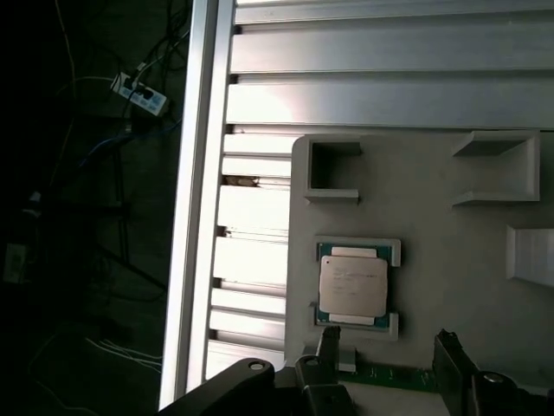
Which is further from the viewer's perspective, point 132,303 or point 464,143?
point 132,303

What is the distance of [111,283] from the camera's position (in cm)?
105.8

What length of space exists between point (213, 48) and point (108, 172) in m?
0.93

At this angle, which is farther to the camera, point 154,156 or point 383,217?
point 154,156

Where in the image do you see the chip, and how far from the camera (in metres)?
(352, 287), 0.214 metres

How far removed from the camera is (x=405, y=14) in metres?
0.23

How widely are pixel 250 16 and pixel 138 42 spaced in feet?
3.08

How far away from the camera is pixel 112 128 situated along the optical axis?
1.06m

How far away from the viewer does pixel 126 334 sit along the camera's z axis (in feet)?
3.39

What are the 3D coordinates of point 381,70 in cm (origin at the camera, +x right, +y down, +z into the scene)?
(7.3, -9.9, 23.5)

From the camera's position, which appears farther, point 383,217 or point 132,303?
point 132,303

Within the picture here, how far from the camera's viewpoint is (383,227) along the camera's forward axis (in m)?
0.22

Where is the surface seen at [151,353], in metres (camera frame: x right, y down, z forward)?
(-0.368, 0.409, 1.008)

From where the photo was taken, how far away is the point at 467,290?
20.8cm

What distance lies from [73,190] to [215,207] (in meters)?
1.04

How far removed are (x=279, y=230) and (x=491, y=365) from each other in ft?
0.51

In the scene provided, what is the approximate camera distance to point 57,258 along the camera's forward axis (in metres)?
1.12

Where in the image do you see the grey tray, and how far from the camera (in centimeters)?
[449, 287], 21.0 centimeters

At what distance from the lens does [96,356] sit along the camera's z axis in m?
1.06
